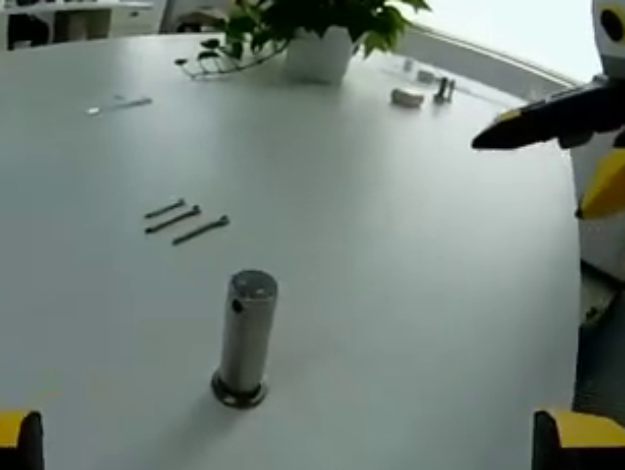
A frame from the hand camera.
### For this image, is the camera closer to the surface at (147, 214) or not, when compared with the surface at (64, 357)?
no

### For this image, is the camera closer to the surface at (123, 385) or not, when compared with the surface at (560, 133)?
yes

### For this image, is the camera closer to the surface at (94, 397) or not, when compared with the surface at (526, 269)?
yes

